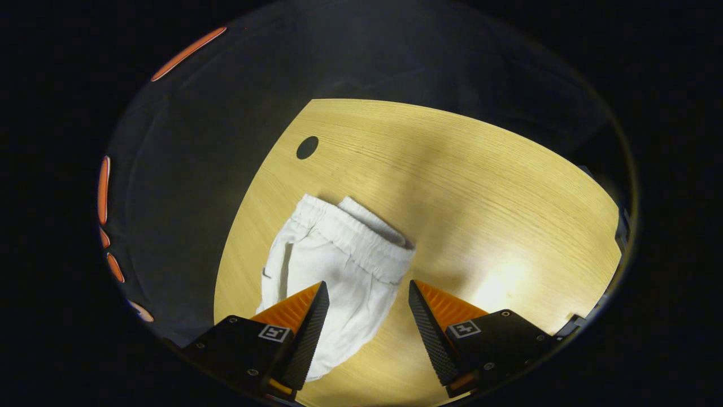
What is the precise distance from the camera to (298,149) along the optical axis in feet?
1.074

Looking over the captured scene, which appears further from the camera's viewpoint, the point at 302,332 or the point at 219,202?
the point at 219,202

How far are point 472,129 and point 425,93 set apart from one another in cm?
49.7

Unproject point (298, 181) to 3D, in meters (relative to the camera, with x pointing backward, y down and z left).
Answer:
(-0.297, -0.053, 0.111)

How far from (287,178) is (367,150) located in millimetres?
173

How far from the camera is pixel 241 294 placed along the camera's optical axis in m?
0.318

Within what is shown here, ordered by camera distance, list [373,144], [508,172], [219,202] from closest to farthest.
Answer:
1. [508,172]
2. [373,144]
3. [219,202]

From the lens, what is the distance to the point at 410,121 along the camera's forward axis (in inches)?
8.17

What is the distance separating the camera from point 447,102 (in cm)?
51.6

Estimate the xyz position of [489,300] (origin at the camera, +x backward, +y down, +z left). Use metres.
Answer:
(-0.117, 0.099, -0.119)

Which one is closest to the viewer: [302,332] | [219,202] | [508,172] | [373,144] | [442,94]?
[302,332]

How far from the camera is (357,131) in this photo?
0.256 meters

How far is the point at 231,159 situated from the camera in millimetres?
335

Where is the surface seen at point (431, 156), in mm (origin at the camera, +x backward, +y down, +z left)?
(-186, -66, -77)

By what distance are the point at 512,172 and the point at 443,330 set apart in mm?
169

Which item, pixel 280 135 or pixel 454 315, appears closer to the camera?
pixel 454 315

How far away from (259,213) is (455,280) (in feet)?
1.214

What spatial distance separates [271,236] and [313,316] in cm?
24.8

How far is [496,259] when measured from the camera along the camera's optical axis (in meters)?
0.127

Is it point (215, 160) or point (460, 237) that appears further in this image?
point (215, 160)

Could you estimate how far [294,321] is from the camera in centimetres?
7.9

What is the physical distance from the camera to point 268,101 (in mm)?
318

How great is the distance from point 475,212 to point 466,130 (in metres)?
0.107
